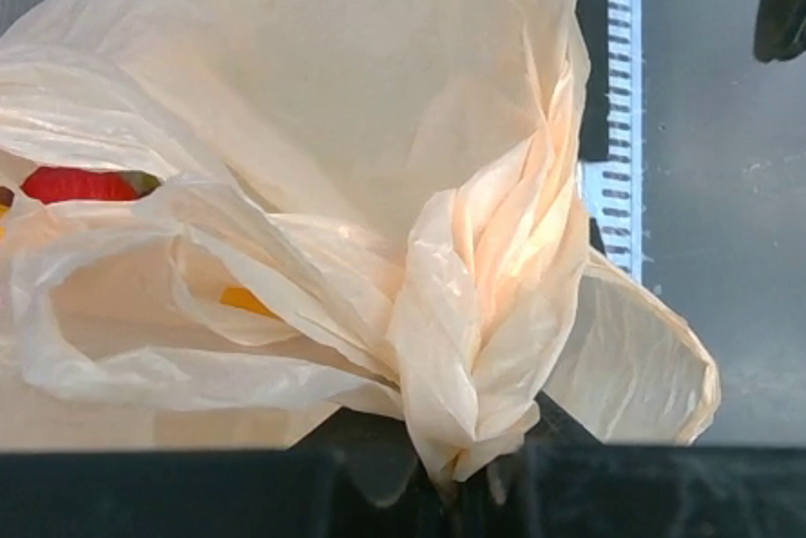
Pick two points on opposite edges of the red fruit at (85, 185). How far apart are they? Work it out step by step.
Real size ≈ 1.8 cm
Edges: (22, 185), (129, 185)
Size in pixels = 129 - 22 = 107 px
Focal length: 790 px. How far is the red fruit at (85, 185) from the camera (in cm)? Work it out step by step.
Distance = focal length × real size / size in pixels = 790 × 1.8 / 107 = 13.3 cm
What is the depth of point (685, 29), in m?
0.498
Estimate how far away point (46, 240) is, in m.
0.126
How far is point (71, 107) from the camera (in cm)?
13.2
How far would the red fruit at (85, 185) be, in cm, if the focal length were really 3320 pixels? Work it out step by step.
Distance = focal length × real size / size in pixels = 3320 × 1.8 / 107 = 55.9 cm
